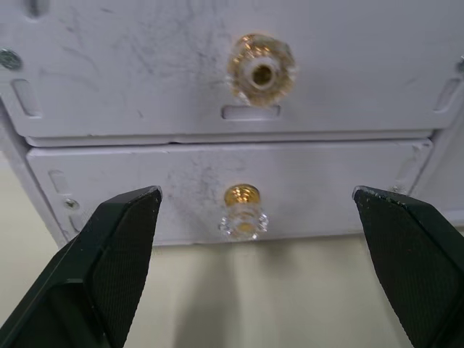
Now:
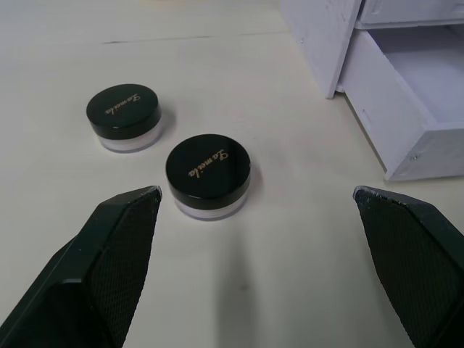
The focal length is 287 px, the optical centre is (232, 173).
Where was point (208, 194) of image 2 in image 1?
out of view
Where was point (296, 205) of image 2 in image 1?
out of view
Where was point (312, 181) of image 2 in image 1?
out of view
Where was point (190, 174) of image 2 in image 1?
out of view
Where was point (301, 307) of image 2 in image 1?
out of view
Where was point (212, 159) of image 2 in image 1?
out of view
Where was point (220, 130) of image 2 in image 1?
out of view
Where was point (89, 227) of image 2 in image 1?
on the gripper
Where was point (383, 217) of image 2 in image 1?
on the gripper
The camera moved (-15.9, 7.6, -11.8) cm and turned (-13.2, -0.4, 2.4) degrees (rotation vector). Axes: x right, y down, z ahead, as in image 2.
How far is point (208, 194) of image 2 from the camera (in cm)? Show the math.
Match in image 1: out of view, so can't triangulate
Depth ≈ 17.4 cm
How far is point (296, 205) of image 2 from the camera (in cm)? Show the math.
Match in image 1: out of view, so can't triangulate
Depth ≈ 19.2 cm
